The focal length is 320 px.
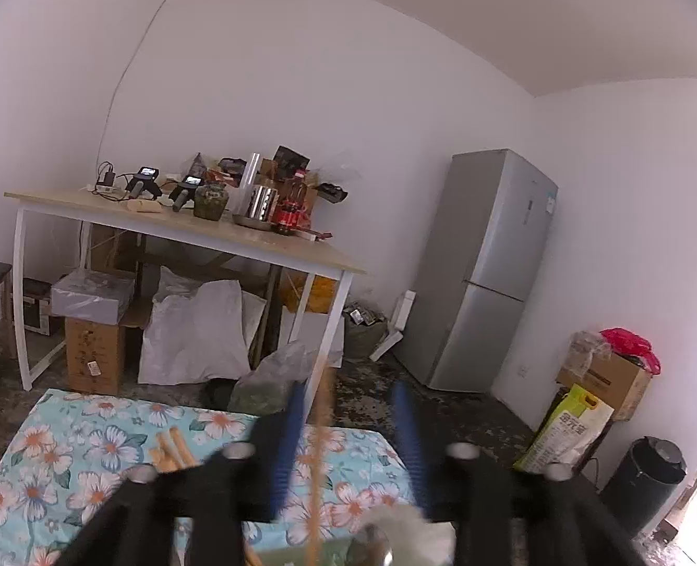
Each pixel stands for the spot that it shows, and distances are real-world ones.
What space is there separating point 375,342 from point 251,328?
92.6 cm

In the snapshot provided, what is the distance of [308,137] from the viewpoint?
1874 mm

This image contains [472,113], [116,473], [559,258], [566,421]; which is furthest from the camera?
[472,113]

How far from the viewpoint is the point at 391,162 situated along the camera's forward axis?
205.4 centimetres

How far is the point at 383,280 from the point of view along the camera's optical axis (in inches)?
86.43

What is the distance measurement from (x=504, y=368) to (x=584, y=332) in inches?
33.21

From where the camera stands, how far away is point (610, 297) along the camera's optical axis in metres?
1.422

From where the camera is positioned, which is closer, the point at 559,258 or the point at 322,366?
the point at 322,366

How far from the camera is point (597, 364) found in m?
1.155

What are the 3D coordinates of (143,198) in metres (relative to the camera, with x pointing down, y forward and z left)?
(-0.352, 1.045, 0.795)

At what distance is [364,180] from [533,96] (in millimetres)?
1957

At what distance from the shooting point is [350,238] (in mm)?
2075

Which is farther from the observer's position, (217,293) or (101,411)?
(217,293)

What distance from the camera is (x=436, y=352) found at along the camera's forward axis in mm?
1871

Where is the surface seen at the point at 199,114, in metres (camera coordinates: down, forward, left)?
(-1.081, 1.658, 0.917)

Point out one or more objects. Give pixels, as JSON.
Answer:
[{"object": "blurred chopstick", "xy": [317, 484]}]

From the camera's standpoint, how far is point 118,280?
1.018 m

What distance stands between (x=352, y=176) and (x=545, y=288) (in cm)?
147.0
